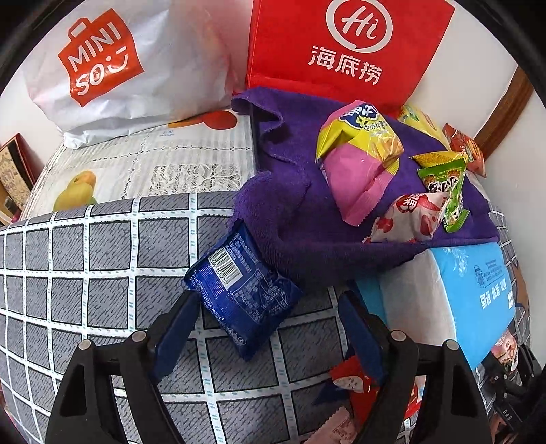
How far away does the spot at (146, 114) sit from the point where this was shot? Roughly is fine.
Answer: 17 centimeters
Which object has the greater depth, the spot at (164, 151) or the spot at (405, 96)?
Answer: the spot at (405, 96)
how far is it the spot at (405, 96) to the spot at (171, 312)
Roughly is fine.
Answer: 35 centimeters
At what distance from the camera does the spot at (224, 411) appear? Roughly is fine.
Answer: 8 centimeters
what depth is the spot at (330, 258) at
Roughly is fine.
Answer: 10 centimeters
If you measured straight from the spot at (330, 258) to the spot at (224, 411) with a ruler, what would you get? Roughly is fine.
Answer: 10 centimeters
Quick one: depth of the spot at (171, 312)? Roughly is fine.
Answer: 8 centimeters
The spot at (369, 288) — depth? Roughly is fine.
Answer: 13 centimeters
